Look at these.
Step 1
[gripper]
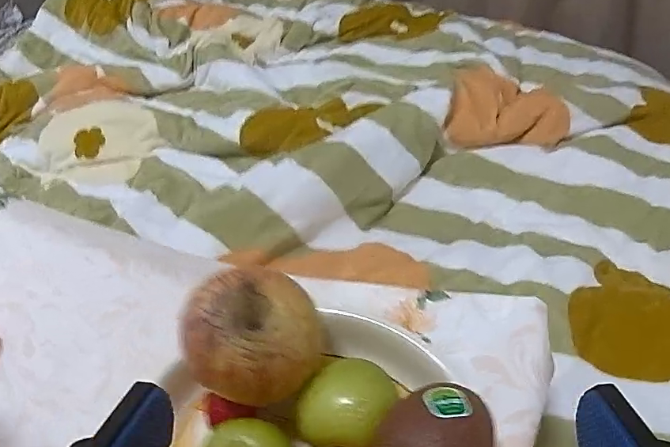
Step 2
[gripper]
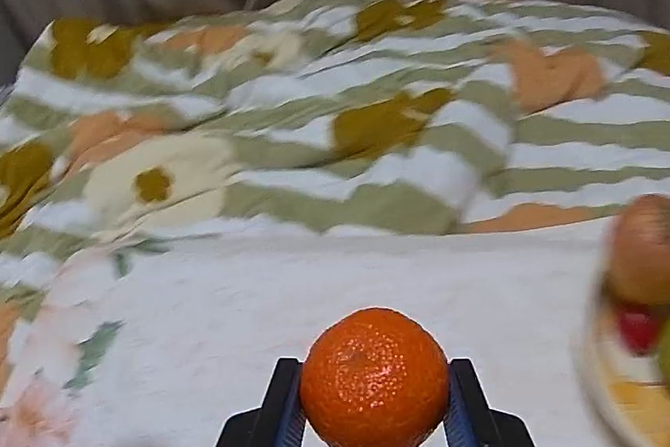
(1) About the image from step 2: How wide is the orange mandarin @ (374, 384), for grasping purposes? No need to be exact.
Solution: 3 cm
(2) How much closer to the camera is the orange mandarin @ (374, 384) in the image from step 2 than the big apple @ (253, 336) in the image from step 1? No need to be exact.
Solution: 12 cm
